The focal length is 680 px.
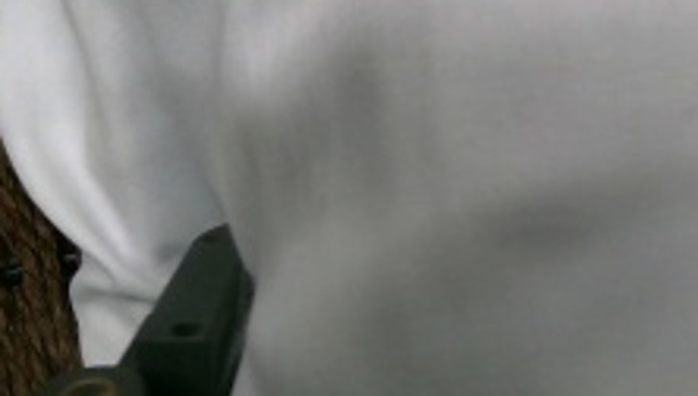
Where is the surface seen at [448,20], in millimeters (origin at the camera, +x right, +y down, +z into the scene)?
(8, -14, 53)

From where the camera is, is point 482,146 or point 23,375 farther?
point 23,375

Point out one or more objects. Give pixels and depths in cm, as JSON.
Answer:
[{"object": "white cloth", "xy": [495, 171], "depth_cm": 5.3}]

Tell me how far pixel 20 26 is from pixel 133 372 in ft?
0.262

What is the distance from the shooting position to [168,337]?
0.083 m

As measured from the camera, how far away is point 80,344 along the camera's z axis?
4.47 inches

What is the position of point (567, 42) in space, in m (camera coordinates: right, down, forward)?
(0.016, -0.011, 0.051)

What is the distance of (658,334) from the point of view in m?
0.053

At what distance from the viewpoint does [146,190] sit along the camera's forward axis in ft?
0.399

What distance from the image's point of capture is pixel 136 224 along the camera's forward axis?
0.121 m

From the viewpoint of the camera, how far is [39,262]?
4.80 inches

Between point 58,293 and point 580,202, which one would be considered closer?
point 580,202

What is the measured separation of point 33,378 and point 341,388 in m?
0.082

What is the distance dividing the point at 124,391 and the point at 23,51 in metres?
0.079

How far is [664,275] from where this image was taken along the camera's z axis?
53mm

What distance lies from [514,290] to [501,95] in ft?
0.050

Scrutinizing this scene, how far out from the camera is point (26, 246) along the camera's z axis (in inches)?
4.90
